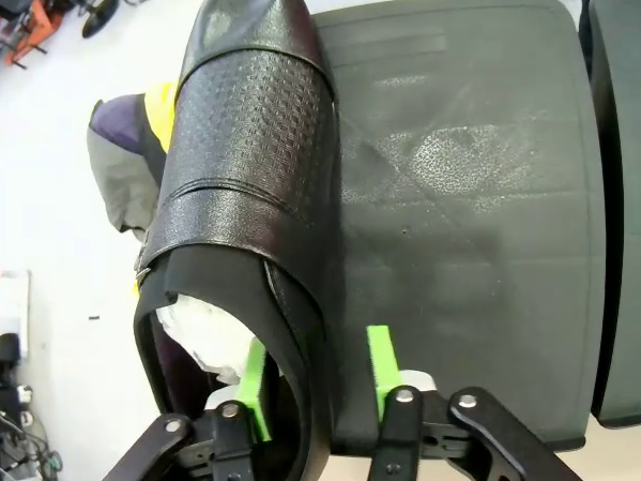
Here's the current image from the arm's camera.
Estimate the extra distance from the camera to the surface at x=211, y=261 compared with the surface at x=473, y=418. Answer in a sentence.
My estimate is 0.030 m.

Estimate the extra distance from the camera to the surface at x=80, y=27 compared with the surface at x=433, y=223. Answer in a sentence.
My estimate is 1.843 m.

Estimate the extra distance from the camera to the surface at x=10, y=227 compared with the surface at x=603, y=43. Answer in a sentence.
My estimate is 1.735 m.

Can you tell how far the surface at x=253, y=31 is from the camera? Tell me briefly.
Somewhere near 0.158 m.

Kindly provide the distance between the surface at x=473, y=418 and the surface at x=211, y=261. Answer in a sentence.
That's roughly 0.089 m.

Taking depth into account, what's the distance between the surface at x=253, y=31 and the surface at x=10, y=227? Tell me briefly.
Roughly 2.581 m in a straight line.

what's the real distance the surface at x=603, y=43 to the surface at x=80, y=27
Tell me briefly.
About 2.942 m apart.

